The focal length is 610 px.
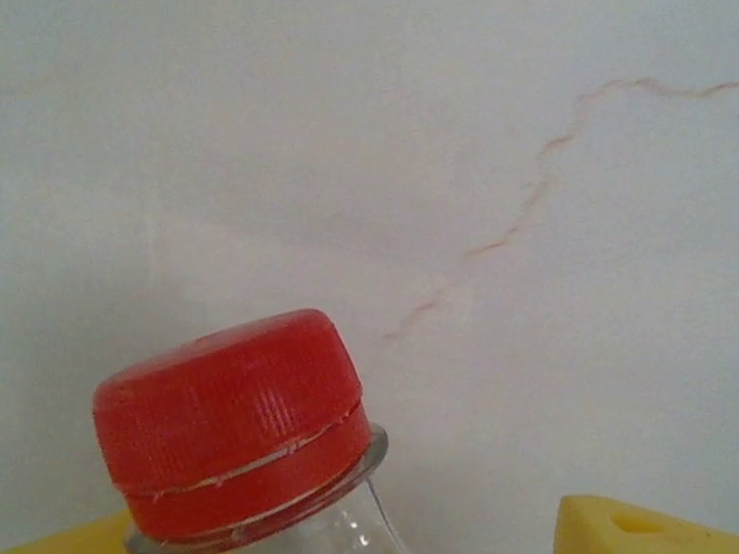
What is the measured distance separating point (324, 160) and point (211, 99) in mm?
26

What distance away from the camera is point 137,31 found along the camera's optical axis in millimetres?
120

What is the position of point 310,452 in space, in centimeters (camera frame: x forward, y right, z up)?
(7.1, -0.7, -2.1)

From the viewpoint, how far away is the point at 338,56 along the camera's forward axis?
136 mm

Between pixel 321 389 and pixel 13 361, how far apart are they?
2.56 inches

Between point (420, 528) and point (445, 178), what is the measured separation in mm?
80

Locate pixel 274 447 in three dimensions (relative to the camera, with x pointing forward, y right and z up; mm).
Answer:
(69, -11, -20)

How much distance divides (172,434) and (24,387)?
5.5cm

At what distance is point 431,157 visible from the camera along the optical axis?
0.143 metres

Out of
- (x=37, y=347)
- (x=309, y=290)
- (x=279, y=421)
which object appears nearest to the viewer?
(x=279, y=421)

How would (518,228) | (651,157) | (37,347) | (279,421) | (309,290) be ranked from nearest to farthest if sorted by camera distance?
(279,421) < (37,347) < (309,290) < (518,228) < (651,157)

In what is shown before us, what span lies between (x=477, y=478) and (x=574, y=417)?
0.032 m

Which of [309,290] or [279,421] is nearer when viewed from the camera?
[279,421]

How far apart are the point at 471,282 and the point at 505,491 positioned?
2.00 inches

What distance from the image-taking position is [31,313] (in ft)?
0.356

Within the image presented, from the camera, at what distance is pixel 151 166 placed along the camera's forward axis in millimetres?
119

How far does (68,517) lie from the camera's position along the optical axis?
0.108 m

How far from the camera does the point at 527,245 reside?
5.97 inches

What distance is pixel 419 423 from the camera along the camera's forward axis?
13.6 centimetres

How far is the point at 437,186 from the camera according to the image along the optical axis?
143mm

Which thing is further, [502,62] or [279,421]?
[502,62]

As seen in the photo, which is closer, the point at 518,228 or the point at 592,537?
the point at 592,537

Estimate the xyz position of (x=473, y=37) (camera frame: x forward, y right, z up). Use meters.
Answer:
(0.150, 0.026, 0.059)
